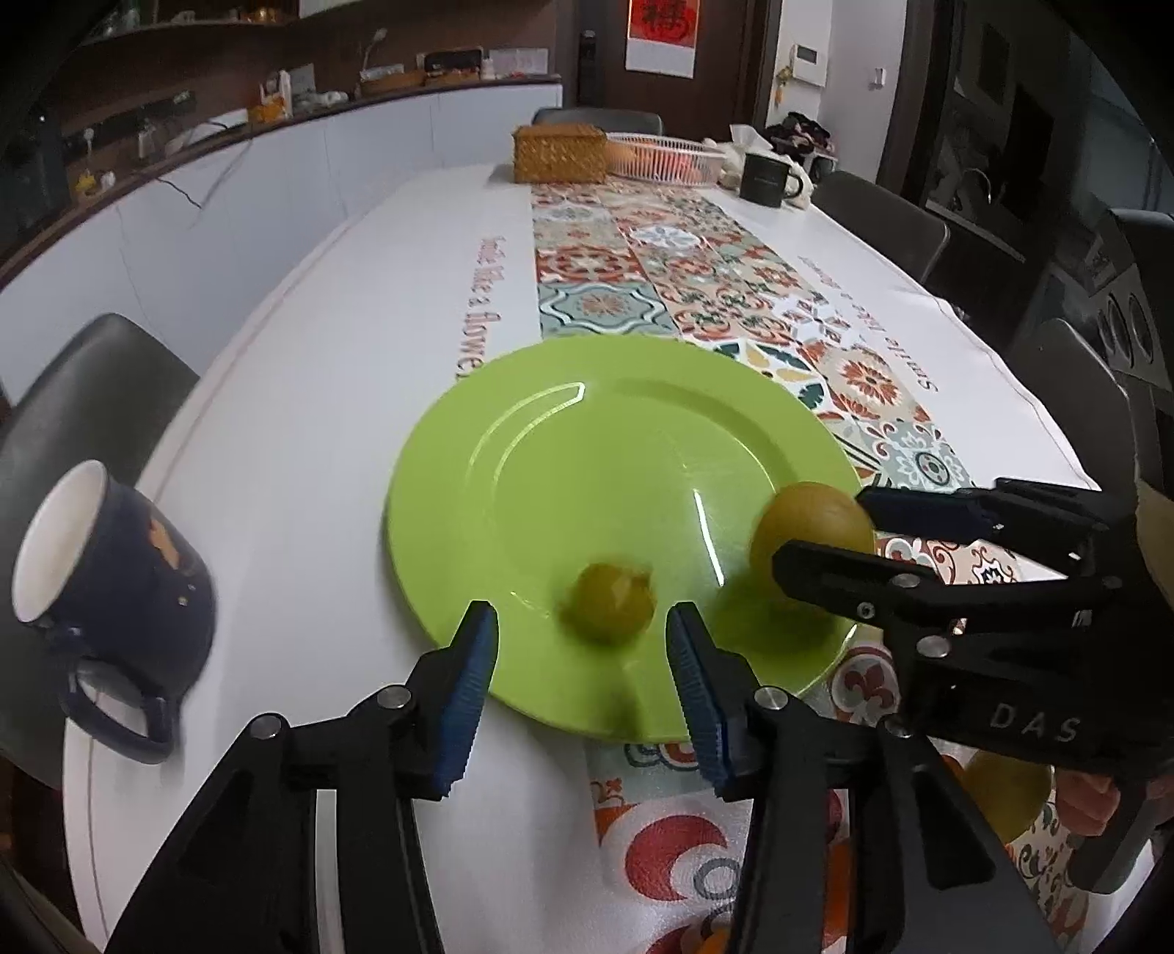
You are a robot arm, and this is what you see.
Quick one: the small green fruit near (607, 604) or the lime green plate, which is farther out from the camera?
The lime green plate.
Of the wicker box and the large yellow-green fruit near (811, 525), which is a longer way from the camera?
The wicker box.
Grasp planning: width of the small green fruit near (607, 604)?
1.2 inches.
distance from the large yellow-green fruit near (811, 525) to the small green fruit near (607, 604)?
2.9 inches.
